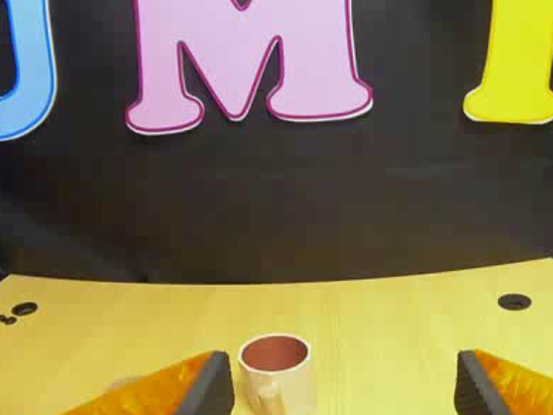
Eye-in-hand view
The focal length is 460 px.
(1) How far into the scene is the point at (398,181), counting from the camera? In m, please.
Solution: 0.675 m from the camera.
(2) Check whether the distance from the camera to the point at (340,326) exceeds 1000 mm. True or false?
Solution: False.
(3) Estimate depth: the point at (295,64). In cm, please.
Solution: I'd say 59.5 cm.
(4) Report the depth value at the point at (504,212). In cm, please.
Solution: Estimated at 68.7 cm.
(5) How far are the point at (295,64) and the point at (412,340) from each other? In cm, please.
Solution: Roughly 46.2 cm in a straight line.
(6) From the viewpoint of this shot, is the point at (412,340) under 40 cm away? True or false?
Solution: False.
